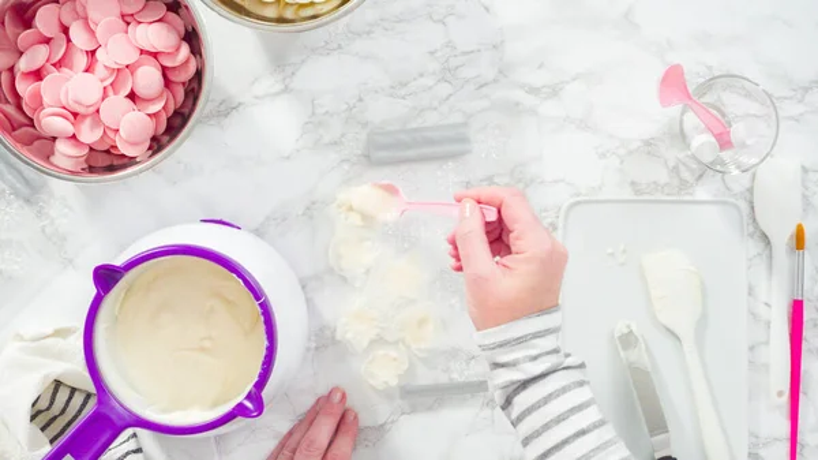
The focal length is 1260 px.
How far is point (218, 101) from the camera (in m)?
1.065
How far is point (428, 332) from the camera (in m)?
1.072
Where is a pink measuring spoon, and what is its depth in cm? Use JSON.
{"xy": [431, 205], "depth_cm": 104.7}
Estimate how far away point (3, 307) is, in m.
1.069
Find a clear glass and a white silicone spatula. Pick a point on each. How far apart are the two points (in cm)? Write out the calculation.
Clear glass: at (740, 123), depth ~ 106.5 cm
White silicone spatula: at (777, 230), depth ~ 106.8 cm
Difference in the image plane ~ 9.5 cm
Depth difference = 106.8 - 106.5 = 0.3 cm
Straight-line distance = sqrt(difference in the image plane**2 + depth difference**2) = sqrt(9.5**2 + 0.3**2) = 9.5 cm
